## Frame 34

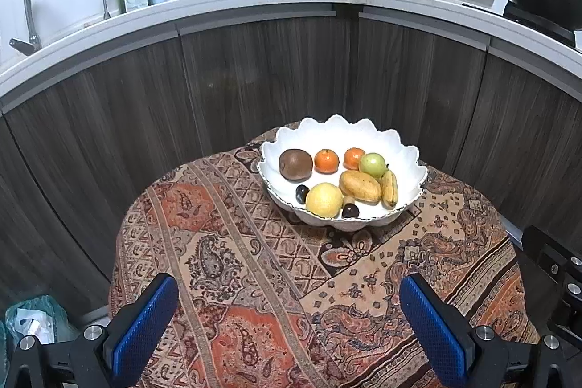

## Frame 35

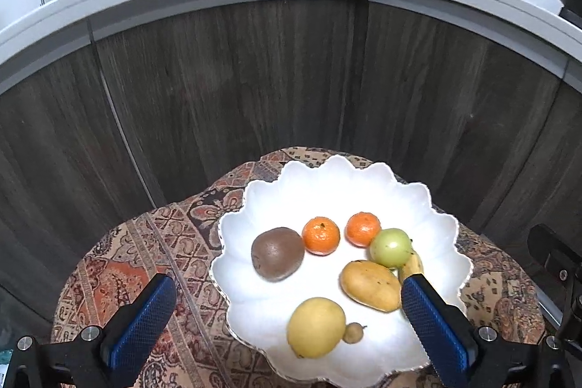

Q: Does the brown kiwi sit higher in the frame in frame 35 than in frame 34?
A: No
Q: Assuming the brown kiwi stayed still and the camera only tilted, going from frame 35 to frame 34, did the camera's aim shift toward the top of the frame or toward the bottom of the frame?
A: Toward the bottom of the frame
